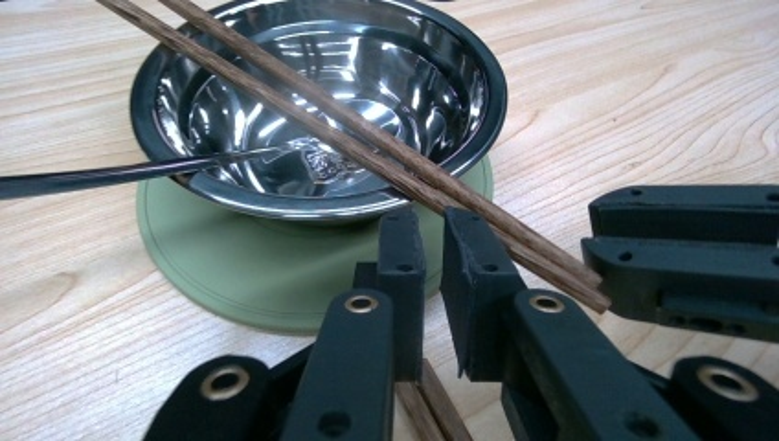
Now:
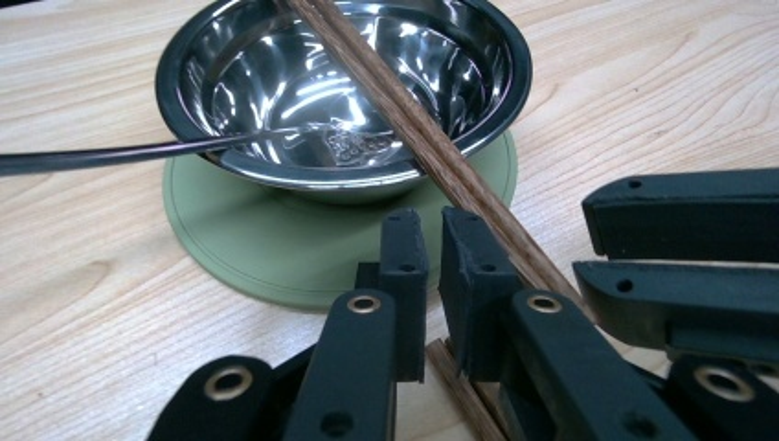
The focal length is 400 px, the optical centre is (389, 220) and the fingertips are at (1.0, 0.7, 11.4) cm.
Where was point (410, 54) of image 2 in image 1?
[391, 75]
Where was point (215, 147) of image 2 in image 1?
[186, 170]
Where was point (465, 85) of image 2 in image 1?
[446, 107]
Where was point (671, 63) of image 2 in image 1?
[650, 94]
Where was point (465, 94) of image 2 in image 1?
[446, 116]
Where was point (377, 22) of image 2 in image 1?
[358, 43]
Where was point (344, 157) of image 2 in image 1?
[322, 175]
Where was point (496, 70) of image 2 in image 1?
[473, 97]
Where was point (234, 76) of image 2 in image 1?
[210, 94]
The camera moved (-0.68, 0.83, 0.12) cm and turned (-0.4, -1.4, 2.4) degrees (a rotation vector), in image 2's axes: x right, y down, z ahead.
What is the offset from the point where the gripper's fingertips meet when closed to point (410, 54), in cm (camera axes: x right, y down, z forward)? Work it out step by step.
Same point in image 1: (391, 75)
Lens distortion: small
Without the rotation = (391, 75) rotated by (0.4, 1.4, -2.4) degrees = (395, 72)
Shift in y = 72 - 54 = 18 px
Pixels from centre = 72 - 220 = -148 px
Depth = (focal length * move down - pixels from centre * move ahead) / shift = (400 * 0.83 - (-148) * 0.12) / 18 = (332 - (-17.76)) / 18 = 349.76 / 18 = 19.4 cm
Right of the camera = (x - centre x) * depth / focal length = (410 - 389) * 19.4 / 400 = 1.0 cm
Down from the camera = (y - centre y) * depth / focal length = (54 - 220) * 19.4 / 400 = -8.1 cm
From the fingertips = (right, down, depth) - fingertips = (1.0, -8.1, 19.4) - (1.0, 0.7, 11.4) = (0.0, -8.8, 8.0) cm
Would closing now pinch that exact spot? no
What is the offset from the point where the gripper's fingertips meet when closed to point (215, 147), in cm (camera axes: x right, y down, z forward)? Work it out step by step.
Same point in image 1: (186, 170)
Lens distortion: small
Without the rotation = (186, 170) rotated by (0.4, 1.4, -2.4) degrees = (196, 176)
Shift in y = 176 - 147 = 29 px
Pixels from centre = 176 - 220 = -44 px
Depth = (focal length * move down - pixels from centre * move ahead) / shift = (400 * 0.83 - (-44) * 0.12) / 29 = (332 - (-5.28)) / 29 = 337.28 / 29 = 11.6 cm
Right of the camera = (x - centre x) * depth / focal length = (215 - 389) * 11.6 / 400 = -5.0 cm
Down from the camera = (y - centre y) * depth / focal length = (147 - 220) * 11.6 / 400 = -2.1 cm
From the fingertips = (right, down, depth) - fingertips = (-5.0, -2.1, 11.6) - (1.0, 0.7, 11.4) = (-6.0, -2.8, 0.2) cm
Would closing now pinch that exact spot? no
